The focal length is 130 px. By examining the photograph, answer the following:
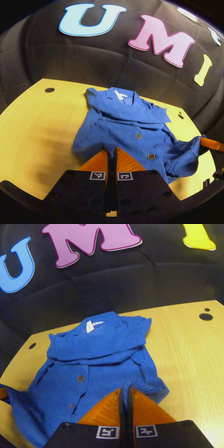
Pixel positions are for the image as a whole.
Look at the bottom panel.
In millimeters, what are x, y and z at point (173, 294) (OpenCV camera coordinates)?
(262, -208, 484)

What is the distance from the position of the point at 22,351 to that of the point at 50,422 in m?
0.56

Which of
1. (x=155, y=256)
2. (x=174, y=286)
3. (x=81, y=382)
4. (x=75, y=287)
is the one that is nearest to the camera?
(x=81, y=382)

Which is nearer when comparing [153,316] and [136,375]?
[136,375]

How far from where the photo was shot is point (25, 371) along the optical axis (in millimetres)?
444

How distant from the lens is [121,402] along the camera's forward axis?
0.358 ft

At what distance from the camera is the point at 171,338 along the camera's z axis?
0.36m

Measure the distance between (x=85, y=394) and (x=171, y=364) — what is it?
0.23 metres

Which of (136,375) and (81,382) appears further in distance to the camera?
(81,382)

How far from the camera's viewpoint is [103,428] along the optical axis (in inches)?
2.48

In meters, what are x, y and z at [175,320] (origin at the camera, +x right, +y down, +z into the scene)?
(0.231, -0.068, 0.429)

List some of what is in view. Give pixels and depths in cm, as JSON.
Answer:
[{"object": "blue garment", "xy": [91, 369], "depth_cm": 35.4}]

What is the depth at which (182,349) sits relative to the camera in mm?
307

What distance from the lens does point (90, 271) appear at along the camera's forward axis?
0.45 meters

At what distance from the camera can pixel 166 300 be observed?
1.683ft

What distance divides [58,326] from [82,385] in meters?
0.51

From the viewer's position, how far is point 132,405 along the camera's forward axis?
0.10 metres

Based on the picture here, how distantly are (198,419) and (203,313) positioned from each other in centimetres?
43.2
